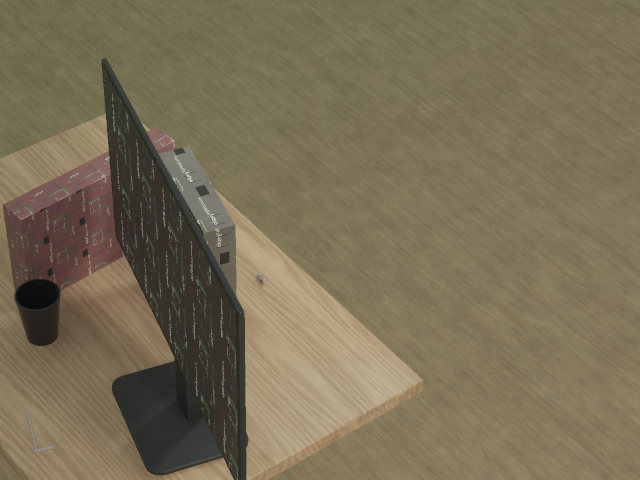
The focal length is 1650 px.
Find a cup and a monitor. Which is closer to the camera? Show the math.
Cup: at (39, 310), depth ≈ 269.2 cm
Monitor: at (179, 310), depth ≈ 243.7 cm
Depths: 243.7 < 269.2
Closer to the camera: monitor
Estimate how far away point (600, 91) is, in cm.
470.0
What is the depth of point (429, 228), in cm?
424.9
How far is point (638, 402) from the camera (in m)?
3.82
